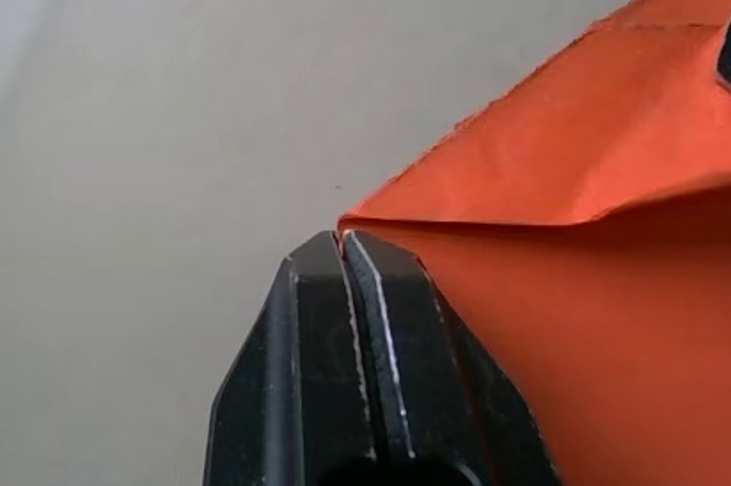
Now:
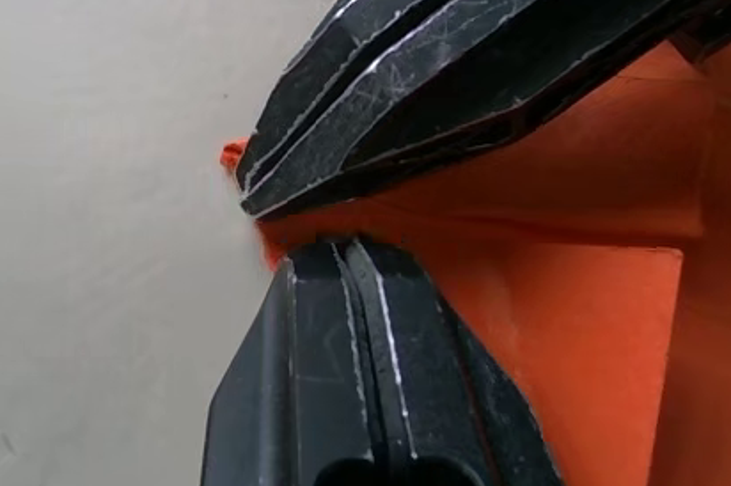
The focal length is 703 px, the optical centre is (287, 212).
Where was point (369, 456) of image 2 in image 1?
on the gripper
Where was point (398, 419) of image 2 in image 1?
on the gripper
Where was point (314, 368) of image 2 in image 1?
on the gripper
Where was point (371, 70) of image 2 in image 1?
moved
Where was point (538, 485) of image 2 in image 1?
on the gripper
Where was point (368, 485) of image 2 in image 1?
on the gripper
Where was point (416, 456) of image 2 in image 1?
on the gripper
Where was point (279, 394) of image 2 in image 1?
on the gripper
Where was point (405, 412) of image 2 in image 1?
on the gripper
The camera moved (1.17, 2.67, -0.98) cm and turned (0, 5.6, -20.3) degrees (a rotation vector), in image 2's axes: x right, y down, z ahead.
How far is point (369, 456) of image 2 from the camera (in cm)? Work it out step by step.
Match in image 1: it moves with the camera, so can't triangulate
Depth by eye ≈ 5.7 cm
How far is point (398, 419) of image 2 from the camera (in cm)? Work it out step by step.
Match in image 1: it moves with the camera, so can't triangulate
Depth by eye ≈ 6.0 cm
